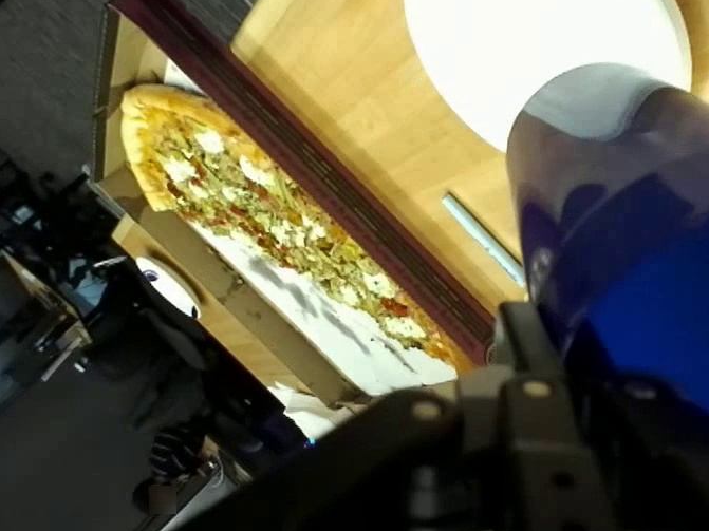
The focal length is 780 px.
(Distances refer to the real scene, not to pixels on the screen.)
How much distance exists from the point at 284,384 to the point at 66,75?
3.125 metres

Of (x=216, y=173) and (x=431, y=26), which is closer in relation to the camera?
(x=431, y=26)

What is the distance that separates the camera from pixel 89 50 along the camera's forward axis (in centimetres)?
353.7

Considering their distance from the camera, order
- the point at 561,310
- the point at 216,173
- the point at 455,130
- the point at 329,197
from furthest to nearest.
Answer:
1. the point at 216,173
2. the point at 329,197
3. the point at 455,130
4. the point at 561,310

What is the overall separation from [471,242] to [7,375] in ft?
16.844

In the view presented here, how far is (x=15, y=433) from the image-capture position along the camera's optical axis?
500.8 centimetres

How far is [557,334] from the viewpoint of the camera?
0.149 metres

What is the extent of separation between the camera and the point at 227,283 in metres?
1.036

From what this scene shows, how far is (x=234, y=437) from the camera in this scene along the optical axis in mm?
5001

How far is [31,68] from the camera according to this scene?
13.854 feet

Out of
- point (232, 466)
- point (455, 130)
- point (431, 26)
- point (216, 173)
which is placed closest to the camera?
point (431, 26)

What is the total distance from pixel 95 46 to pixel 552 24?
342.9 cm

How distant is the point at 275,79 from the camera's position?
0.601 meters

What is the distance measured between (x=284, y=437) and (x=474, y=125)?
4676 mm

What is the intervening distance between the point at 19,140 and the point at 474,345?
17.857 ft

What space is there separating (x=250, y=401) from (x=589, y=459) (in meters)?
5.007

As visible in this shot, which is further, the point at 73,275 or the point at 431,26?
the point at 73,275

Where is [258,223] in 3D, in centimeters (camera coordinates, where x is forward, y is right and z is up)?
(78.9, -9.6, 4.2)

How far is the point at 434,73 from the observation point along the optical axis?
16.87 inches

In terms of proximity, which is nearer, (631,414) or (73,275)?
(631,414)

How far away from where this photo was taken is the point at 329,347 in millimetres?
991

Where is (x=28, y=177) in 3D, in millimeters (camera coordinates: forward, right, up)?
(5808, -2359, 636)

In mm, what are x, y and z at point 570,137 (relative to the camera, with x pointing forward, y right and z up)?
(193, 55, 32)
